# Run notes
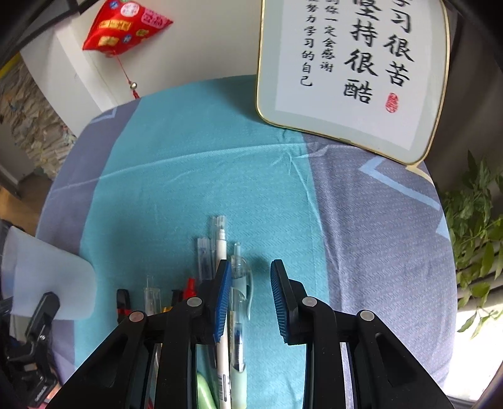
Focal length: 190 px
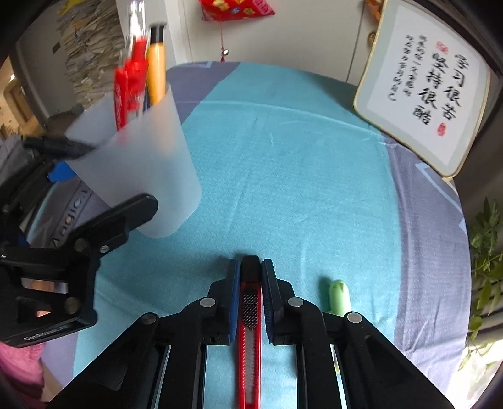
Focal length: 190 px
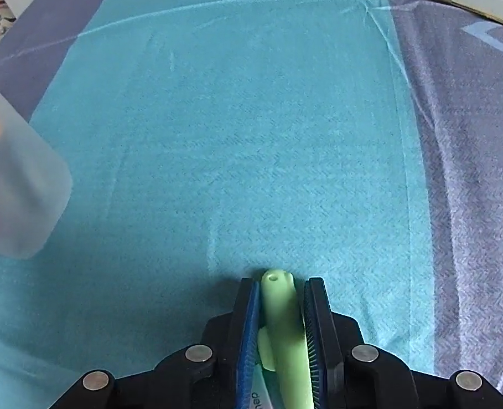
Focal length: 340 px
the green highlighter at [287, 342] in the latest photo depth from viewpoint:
11 centimeters
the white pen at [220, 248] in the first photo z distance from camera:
13 centimeters
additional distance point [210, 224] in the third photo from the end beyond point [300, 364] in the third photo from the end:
5 centimeters
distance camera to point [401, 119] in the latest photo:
15 centimeters
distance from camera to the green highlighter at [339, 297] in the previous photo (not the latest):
11 centimeters
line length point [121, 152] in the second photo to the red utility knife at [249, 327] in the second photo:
12 centimeters
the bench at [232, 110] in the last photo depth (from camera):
17 centimeters
